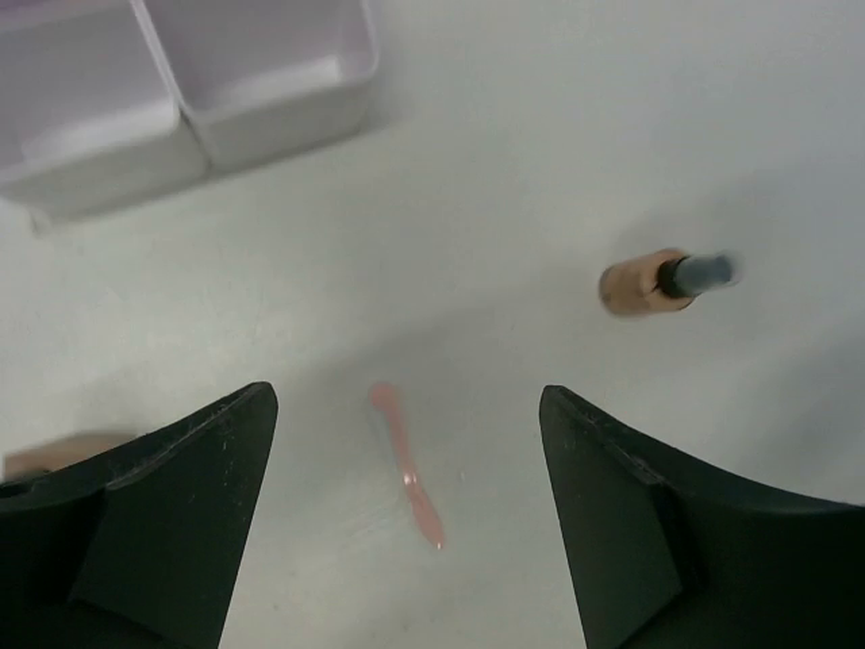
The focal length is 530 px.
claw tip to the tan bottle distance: 0.215 m
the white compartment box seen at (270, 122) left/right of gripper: Left
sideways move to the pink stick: 0.007 m to the left
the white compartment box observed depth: 0.278 m
